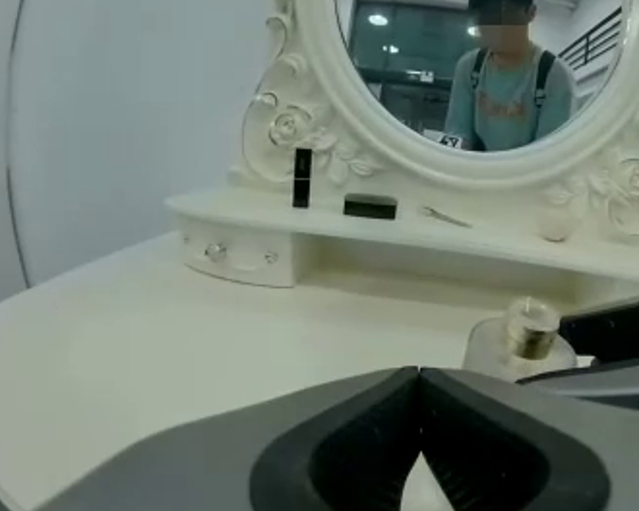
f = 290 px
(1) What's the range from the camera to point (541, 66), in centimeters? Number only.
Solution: 27.3
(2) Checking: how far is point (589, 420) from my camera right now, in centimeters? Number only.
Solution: 4.8
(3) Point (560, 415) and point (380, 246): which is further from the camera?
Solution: point (380, 246)
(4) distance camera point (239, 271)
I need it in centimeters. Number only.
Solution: 37.1
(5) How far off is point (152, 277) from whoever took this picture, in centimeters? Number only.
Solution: 39.1
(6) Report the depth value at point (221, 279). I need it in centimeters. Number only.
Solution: 38.8
